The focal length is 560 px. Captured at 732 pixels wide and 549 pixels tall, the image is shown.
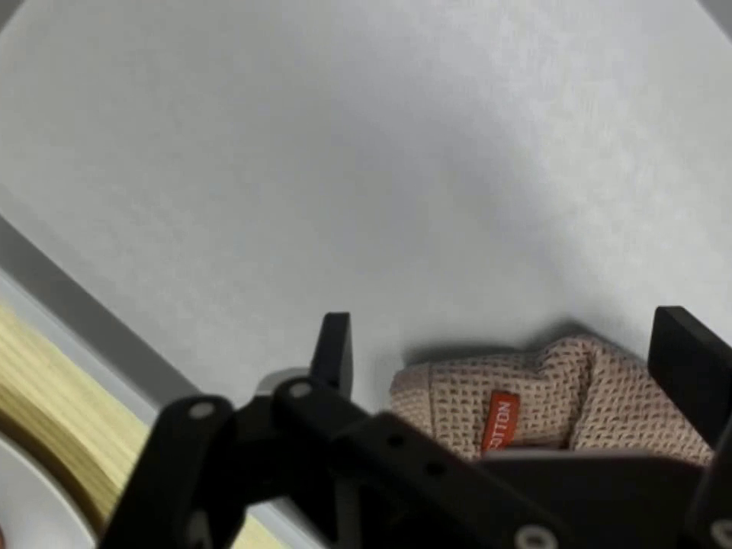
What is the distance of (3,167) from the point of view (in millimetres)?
248

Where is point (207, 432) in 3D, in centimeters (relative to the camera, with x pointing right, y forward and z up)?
(-2.8, 10.0, -2.8)

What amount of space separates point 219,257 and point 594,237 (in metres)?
0.162

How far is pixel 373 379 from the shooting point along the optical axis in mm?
257

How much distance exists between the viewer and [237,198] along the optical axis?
0.241 meters

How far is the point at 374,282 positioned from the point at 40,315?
144mm

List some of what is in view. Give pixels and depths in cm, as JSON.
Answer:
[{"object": "brown cloth", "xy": [553, 404], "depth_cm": 22.9}, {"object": "gray tray", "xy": [286, 191], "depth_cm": 23.8}]

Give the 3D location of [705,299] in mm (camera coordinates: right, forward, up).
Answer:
(146, 232, -11)

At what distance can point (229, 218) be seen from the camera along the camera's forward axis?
9.60 inches

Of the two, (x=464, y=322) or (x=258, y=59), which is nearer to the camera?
(x=258, y=59)

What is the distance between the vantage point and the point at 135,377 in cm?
25.5

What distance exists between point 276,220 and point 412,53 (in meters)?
0.089

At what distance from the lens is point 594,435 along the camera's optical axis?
0.222 meters

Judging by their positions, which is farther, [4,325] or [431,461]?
[4,325]

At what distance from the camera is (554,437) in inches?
9.29

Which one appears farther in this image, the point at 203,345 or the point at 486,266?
the point at 203,345

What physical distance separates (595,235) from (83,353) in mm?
226

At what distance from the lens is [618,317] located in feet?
0.780
